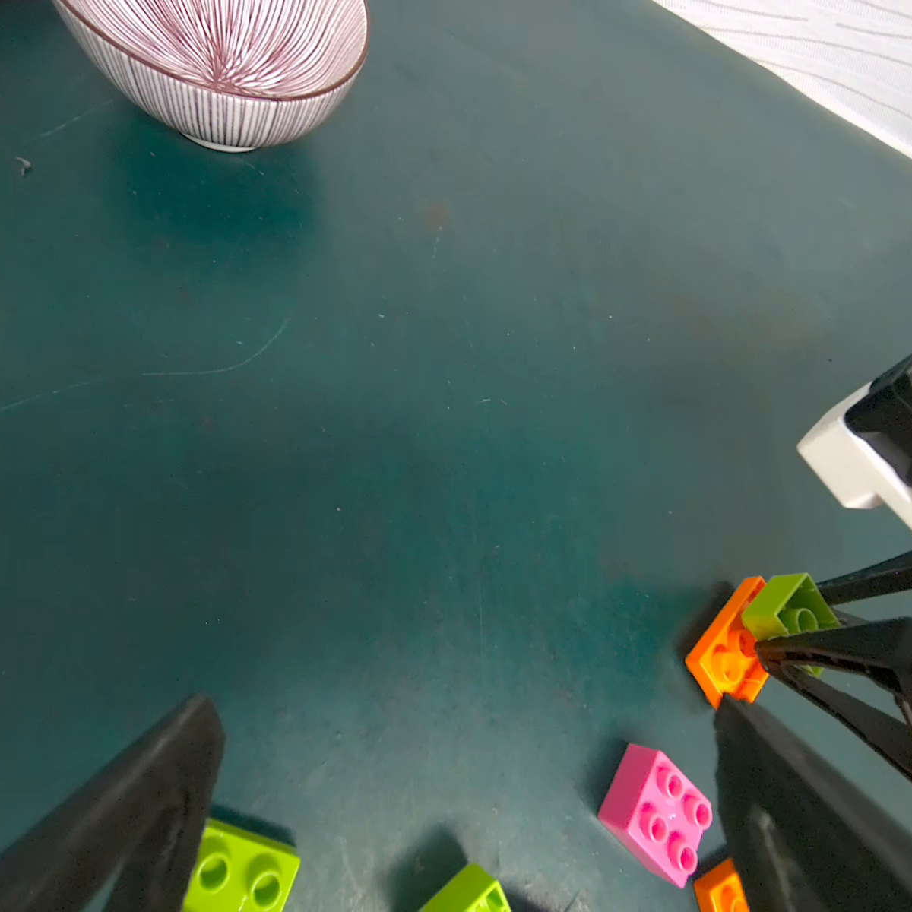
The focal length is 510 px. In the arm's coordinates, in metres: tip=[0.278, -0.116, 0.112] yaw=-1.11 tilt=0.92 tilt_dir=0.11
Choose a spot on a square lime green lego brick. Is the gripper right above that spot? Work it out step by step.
Square lime green lego brick: at (244, 875)
Spot straight below the gripper: (355, 696)
Gap right in the picture ≈ -0.031 m
Gap up in the picture ≈ -0.044 m
Picture right, in the arm's axes = (cos(yaw), sin(yaw)) = (cos(-1.11), sin(-1.11)) = (0.445, -0.896)
Picture up, in the arm's axes = (-sin(yaw), cos(yaw)) = (0.896, 0.445)
Move = gap right * picture right + gap up * picture up = -0.031 * (0.445, -0.896) + (-0.044) * (0.896, 0.445) = (-0.053, 0.008) m
New position = tip + move = (0.278, -0.116) + (-0.053, 0.008) = (0.225, -0.108) m
Length of the move = sqrt((-0.053)^2 + 0.008^2) = 0.054 m
Lined up (within 0.02 m)? 0.054 >= 0.02, so no
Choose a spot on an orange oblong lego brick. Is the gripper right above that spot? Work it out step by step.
Orange oblong lego brick: at (725, 666)
Spot straight below the gripper: (355, 696)
Gap right in the picture ≈ 0.170 m
Gap up in the picture ≈ 0.007 m
Picture right, in the arm's axes = (cos(yaw), sin(yaw)) = (cos(-1.11), sin(-1.11)) = (0.445, -0.896)
Picture up, in the arm's axes = (-sin(yaw), cos(yaw)) = (0.896, 0.445)
Move = gap right * picture right + gap up * picture up = 0.170 * (0.445, -0.896) + 0.007 * (0.896, 0.445) = (0.082, -0.149) m
New position = tip + move = (0.278, -0.116) + (0.082, -0.149) = (0.360, -0.265) m
Length of the move = sqrt(0.082^2 + (-0.149)^2) = 0.170 m
Lined up (within 0.02 m)? 0.170 >= 0.02, so no
